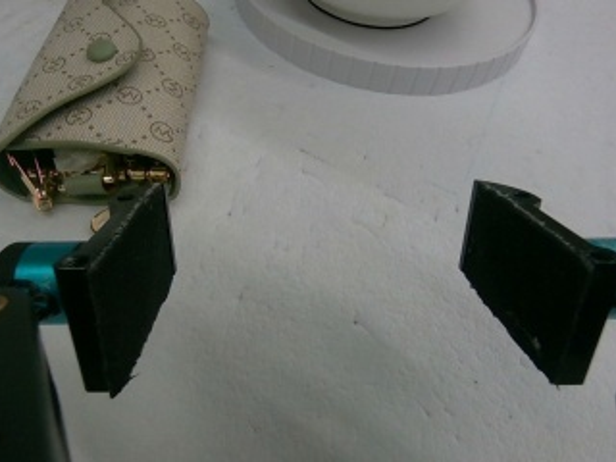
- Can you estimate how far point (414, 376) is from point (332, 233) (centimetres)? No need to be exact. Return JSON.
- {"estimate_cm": 5}
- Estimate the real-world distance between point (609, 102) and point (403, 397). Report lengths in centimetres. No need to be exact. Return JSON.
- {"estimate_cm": 19}
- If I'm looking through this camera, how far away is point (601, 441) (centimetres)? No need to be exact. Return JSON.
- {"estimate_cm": 12}
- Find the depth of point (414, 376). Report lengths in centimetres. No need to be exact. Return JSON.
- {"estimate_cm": 13}
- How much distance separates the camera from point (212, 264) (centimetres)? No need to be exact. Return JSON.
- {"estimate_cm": 14}
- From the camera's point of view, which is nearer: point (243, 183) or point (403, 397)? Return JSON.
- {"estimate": "point (403, 397)"}
